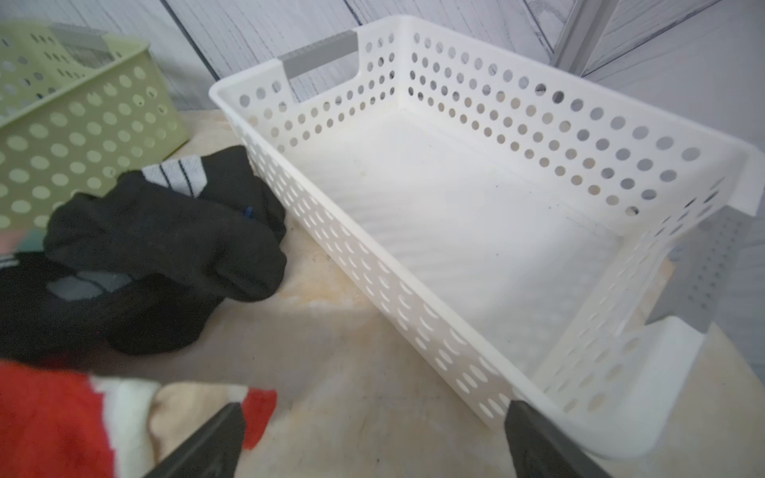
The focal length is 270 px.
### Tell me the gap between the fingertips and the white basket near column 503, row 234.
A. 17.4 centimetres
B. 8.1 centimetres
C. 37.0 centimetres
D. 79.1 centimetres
A.

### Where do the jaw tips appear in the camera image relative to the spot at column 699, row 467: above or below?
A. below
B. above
B.

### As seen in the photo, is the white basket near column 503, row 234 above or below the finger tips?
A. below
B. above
B.

